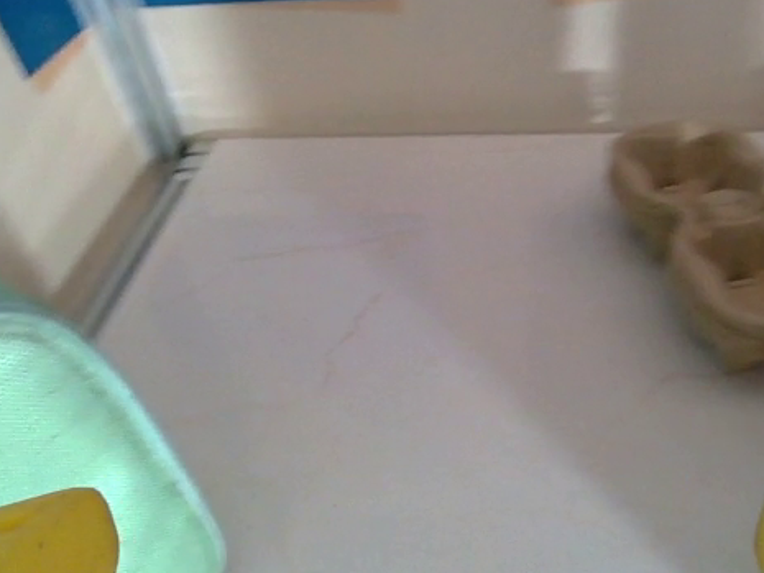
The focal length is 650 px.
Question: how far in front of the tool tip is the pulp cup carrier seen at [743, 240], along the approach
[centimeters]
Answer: 31.8

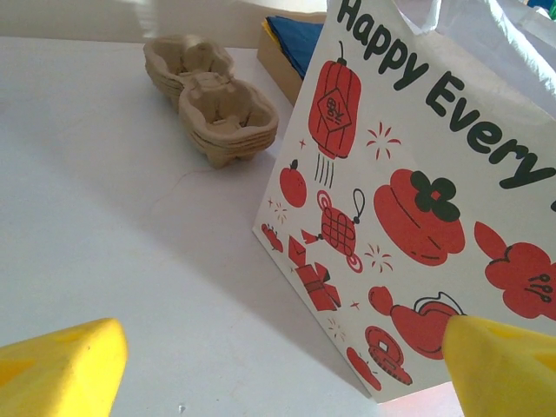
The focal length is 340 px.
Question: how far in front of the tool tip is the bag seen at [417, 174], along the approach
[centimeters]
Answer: 10.0

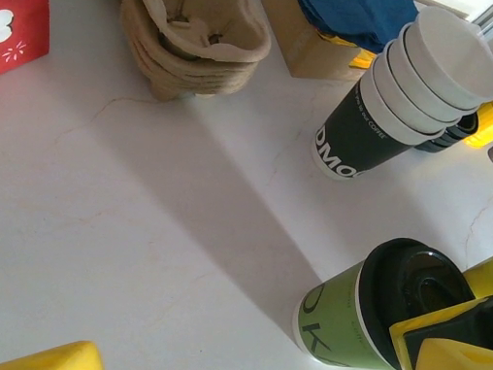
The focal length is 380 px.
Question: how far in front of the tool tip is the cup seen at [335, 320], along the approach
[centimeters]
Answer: 13.0

